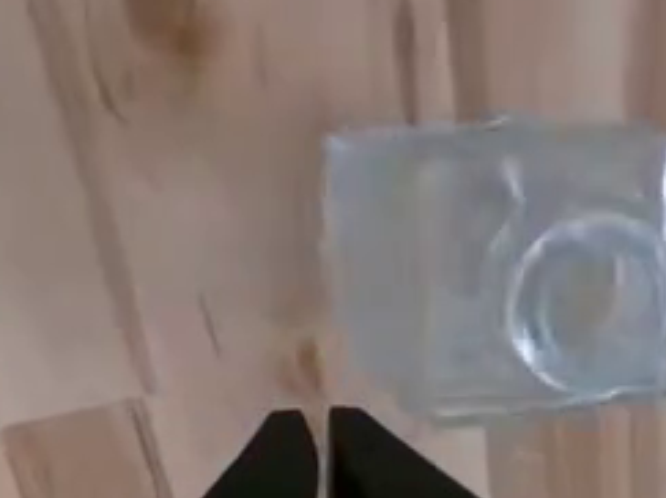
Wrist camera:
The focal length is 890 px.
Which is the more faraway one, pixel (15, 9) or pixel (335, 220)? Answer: pixel (335, 220)
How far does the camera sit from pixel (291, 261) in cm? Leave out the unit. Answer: 23.1
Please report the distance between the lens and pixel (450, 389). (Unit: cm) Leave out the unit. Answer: 25.4
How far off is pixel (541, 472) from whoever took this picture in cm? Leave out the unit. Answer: 27.0
